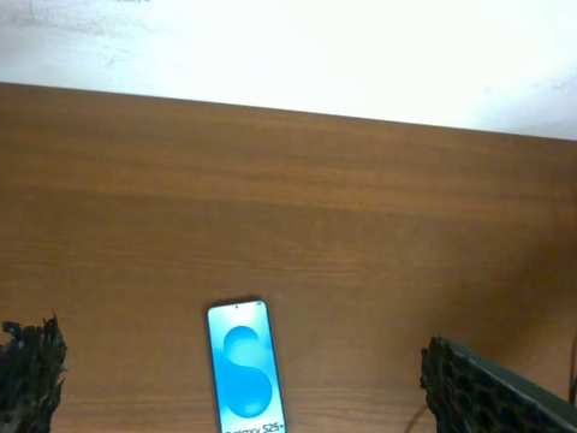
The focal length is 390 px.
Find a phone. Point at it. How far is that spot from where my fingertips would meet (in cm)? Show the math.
Where the fingertips would meet: at (246, 355), depth ≈ 9.5 cm
Phone: at (251, 414), depth ≈ 44.5 cm
Ahead = object depth − fingertip depth = 44.5 − 9.5 = 35.0 cm
Right of the fingertips ≈ 0.2 cm
Down from the fingertips ≈ 19.2 cm
Total distance = √(ahead² + right² + down²) = √(35.0² + 0.2² + 19.2²) = 39.9 cm
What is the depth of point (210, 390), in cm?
45.3
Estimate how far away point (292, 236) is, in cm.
52.1
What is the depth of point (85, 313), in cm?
45.9
